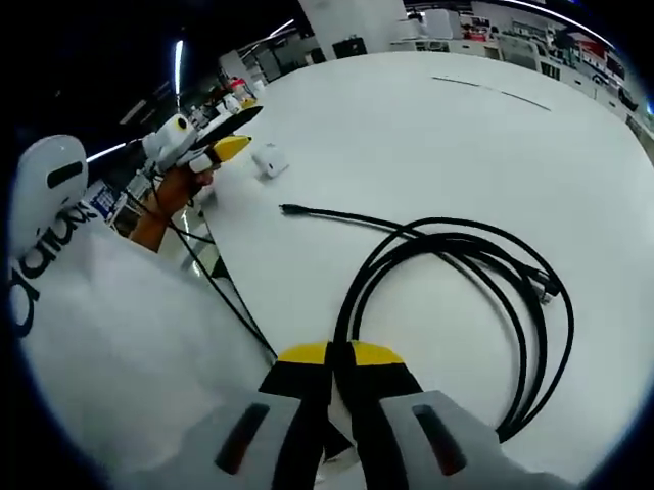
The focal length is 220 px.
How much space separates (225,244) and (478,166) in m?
0.301

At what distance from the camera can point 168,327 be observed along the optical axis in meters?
0.154

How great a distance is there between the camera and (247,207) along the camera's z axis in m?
0.265

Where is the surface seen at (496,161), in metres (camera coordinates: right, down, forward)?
(0.169, -0.094, 0.173)

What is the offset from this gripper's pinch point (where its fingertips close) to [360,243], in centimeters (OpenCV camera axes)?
(0.6, -6.0, 4.7)

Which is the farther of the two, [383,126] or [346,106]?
[346,106]

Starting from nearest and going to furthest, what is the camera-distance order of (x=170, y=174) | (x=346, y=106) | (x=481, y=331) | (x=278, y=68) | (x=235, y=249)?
(x=481, y=331), (x=235, y=249), (x=170, y=174), (x=346, y=106), (x=278, y=68)

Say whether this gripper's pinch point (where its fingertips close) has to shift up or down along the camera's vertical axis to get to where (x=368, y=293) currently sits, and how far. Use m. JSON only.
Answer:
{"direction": "up", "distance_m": 0.025}

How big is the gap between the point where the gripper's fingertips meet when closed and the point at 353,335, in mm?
4

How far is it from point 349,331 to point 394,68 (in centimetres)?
76.5

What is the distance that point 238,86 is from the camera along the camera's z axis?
70.7 cm

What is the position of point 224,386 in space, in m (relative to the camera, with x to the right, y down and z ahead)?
(-0.114, 0.136, 0.159)

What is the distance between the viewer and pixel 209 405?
128 mm

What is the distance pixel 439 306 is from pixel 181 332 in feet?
0.775

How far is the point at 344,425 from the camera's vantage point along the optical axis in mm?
101

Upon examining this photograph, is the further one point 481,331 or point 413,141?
point 413,141

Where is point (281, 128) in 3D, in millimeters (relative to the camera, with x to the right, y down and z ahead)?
(-130, -272, 418)

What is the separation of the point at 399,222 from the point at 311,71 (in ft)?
4.604

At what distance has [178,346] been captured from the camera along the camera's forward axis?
149 mm

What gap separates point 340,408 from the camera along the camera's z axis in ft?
0.356

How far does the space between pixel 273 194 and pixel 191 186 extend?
0.175 m

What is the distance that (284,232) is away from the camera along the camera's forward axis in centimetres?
21.2

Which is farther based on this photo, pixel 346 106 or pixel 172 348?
pixel 346 106

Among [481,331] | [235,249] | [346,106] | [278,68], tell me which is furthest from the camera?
[278,68]

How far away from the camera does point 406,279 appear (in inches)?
5.70

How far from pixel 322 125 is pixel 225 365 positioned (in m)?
0.396

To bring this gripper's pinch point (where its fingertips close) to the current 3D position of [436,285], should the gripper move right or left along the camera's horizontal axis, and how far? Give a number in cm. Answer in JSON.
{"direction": "right", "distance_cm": 5.5}
